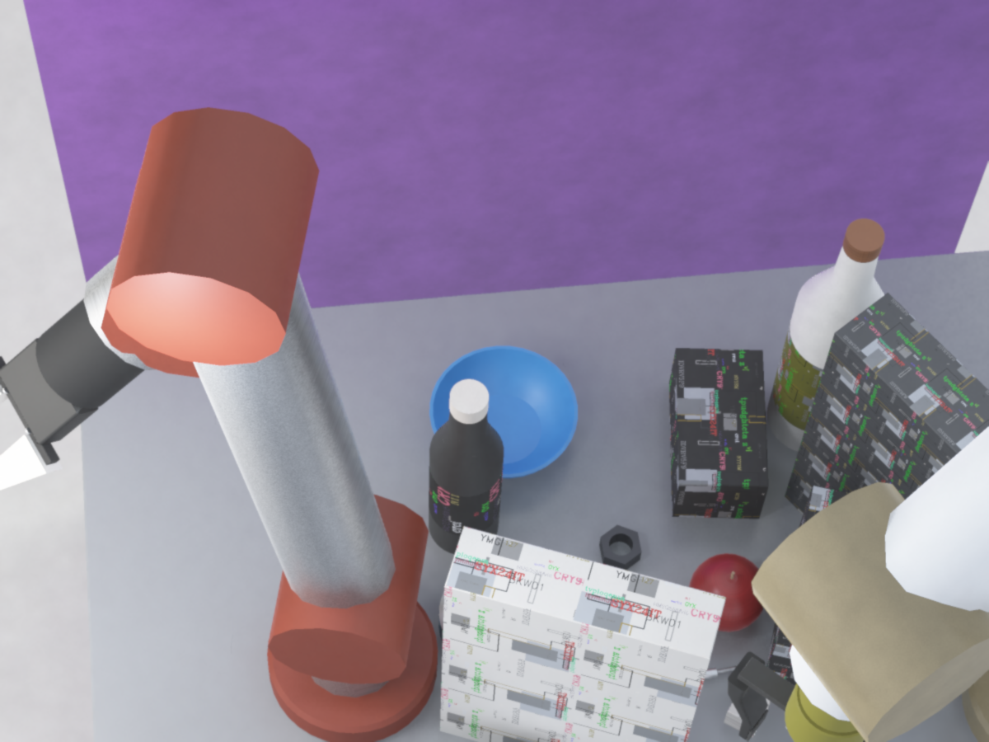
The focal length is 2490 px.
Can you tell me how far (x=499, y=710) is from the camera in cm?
195.4

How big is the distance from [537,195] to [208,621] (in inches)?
23.43

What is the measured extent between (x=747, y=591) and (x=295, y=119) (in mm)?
612

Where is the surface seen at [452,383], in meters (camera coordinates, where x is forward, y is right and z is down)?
(2.158, -0.037, 0.011)

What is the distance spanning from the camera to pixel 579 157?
7.820 ft

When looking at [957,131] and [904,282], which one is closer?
[904,282]

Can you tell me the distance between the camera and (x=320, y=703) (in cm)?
200.4

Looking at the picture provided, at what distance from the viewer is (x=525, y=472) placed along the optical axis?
6.905ft

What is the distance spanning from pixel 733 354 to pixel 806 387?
9.1cm

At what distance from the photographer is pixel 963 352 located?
2.217 meters

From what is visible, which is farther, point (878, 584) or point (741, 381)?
point (741, 381)

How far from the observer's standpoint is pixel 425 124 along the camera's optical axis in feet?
7.560

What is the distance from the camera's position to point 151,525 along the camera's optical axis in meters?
2.113

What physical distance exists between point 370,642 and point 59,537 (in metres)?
1.129

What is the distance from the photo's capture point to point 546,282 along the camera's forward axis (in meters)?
2.586

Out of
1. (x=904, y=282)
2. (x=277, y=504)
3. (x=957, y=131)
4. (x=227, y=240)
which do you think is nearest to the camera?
(x=227, y=240)

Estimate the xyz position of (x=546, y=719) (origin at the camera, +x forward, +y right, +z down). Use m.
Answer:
(1.942, 0.041, 0.272)
